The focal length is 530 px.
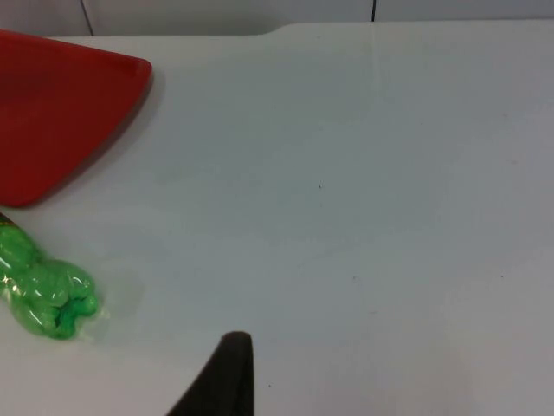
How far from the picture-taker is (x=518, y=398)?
15.17 inches

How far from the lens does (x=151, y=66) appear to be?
63.8 cm

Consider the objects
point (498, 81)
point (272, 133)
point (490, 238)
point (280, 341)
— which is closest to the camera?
point (280, 341)

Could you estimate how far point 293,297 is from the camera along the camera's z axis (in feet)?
1.47

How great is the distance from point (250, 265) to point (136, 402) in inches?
5.75

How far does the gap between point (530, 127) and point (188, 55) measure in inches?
16.51

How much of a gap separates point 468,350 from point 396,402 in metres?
0.07

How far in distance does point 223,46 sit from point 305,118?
18.4 centimetres

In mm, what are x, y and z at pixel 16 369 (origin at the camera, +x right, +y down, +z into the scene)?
(-204, 115, 419)

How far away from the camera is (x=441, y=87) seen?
0.62m

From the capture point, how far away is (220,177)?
54.4 cm

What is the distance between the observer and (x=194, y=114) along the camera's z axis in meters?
0.61

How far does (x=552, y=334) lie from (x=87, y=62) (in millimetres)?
594

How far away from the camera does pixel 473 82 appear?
0.62m

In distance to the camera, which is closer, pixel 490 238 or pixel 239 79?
pixel 490 238

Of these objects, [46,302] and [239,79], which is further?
[239,79]

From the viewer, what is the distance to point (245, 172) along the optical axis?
546 mm

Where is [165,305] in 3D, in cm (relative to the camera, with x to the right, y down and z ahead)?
(-9.4, 7.0, 44.9)

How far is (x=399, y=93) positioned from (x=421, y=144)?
8.9 cm

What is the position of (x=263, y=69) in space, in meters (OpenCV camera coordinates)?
(-0.016, -0.192, 0.661)

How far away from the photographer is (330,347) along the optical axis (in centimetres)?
41.7

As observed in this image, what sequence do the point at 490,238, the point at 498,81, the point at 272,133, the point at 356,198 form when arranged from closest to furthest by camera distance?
the point at 490,238
the point at 356,198
the point at 272,133
the point at 498,81

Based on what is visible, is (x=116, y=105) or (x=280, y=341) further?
(x=116, y=105)
